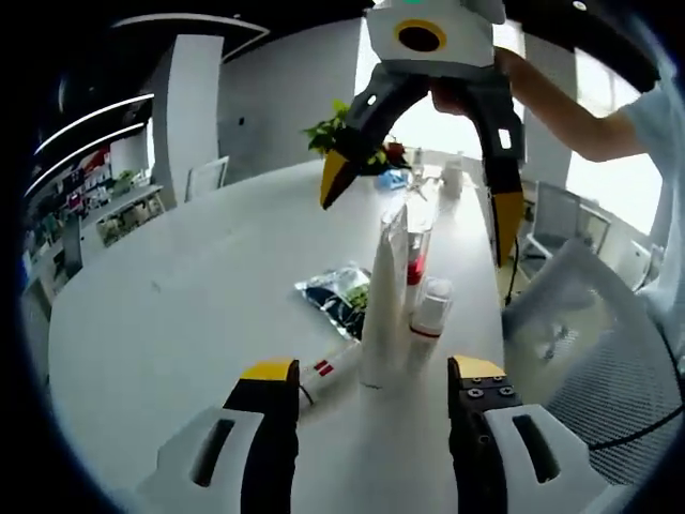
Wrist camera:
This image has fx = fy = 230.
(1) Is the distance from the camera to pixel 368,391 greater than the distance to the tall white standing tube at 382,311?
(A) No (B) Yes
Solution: B
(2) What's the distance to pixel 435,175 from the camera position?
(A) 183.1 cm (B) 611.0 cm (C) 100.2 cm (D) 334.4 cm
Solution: C
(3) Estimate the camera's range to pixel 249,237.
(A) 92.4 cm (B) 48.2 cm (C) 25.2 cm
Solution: B
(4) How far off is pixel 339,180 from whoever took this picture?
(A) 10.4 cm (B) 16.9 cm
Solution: B
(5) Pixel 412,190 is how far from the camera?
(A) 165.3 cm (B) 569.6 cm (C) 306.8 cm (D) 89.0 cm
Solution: D
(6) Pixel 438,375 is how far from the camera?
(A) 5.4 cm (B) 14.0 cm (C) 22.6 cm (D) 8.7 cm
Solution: C
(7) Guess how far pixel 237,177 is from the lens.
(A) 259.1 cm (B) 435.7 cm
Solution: A
